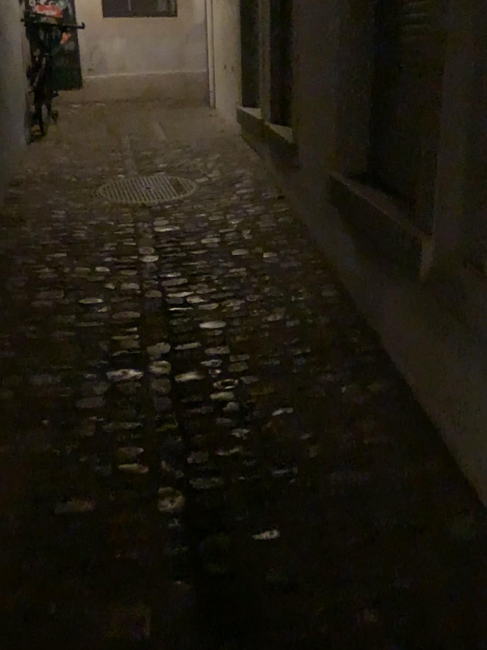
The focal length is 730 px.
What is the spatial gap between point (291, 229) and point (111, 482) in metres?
2.27

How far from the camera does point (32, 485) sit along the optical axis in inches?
79.6

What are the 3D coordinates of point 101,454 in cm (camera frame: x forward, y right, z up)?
(217, -43, -39)

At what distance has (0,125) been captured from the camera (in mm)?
4902

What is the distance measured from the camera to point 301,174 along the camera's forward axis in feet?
12.9

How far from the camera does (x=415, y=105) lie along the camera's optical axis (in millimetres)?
2282

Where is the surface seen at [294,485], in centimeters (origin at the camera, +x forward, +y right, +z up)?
(201, 14, -44)

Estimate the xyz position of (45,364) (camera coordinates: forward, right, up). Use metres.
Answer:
(2.67, -0.73, -0.14)

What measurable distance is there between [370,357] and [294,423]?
1.63ft

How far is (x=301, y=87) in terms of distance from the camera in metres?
3.79

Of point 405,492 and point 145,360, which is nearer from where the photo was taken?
point 405,492

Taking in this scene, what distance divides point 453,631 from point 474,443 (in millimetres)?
500

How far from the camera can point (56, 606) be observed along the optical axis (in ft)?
5.36

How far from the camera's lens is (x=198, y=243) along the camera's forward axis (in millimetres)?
3878

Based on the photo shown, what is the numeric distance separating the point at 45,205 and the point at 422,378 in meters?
3.04

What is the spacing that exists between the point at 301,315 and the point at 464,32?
143 cm

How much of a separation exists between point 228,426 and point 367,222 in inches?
39.9

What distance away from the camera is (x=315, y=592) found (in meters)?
1.67

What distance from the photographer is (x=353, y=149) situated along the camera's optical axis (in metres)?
3.12

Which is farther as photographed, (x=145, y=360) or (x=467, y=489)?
(x=145, y=360)
